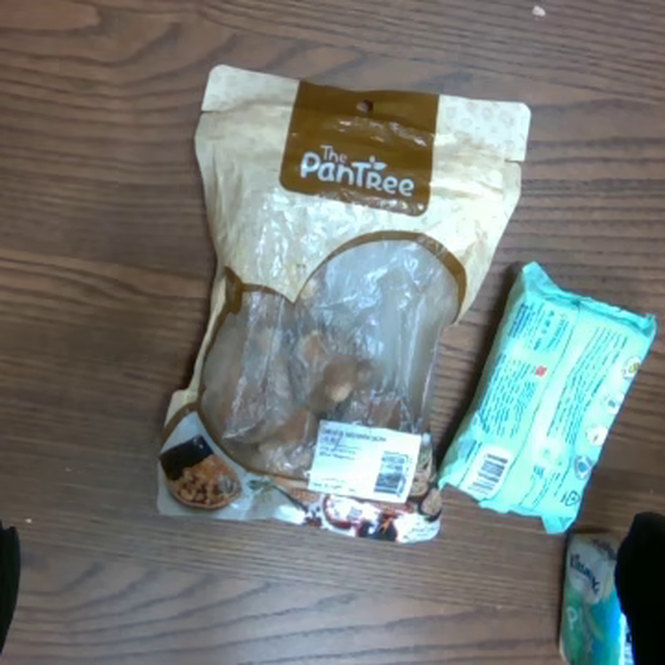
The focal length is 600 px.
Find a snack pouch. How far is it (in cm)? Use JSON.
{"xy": [362, 181], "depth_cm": 27.8}
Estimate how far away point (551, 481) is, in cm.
30.4
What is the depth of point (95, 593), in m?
0.328
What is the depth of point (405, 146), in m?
0.284
